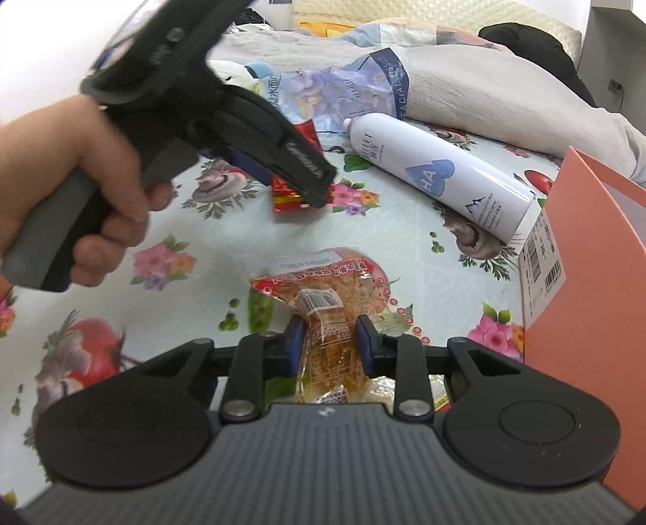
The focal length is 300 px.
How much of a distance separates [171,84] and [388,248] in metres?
0.191

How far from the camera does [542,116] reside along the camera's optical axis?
0.404 meters

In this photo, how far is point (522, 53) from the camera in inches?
27.91

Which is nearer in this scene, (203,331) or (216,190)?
(203,331)

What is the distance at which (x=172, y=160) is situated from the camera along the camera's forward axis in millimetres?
143

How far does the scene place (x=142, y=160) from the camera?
4.88 inches

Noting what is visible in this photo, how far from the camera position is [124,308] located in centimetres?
17.0

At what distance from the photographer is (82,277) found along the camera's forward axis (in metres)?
0.117

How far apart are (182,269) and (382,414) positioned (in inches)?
7.55

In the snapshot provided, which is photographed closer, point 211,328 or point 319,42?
point 211,328

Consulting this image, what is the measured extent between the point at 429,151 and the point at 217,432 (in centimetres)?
28.1

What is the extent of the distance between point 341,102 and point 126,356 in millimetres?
350

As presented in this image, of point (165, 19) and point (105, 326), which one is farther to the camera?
point (105, 326)

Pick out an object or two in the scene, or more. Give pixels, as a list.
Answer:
- clear orange snack bag [327,299]

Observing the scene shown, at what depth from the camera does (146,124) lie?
0.117 metres

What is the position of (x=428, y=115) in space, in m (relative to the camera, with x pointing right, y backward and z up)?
(0.169, -0.446, 0.225)

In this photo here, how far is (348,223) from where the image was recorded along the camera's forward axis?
256 millimetres

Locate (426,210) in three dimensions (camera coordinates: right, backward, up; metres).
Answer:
(0.097, -0.281, 0.039)
